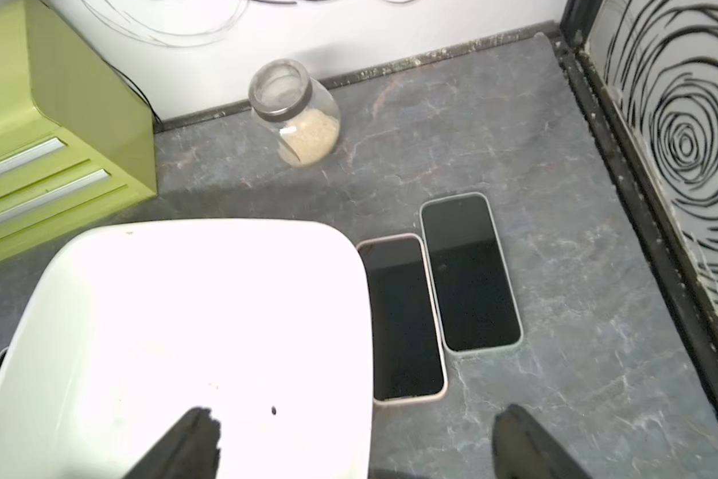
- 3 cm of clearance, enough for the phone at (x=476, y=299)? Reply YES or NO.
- NO
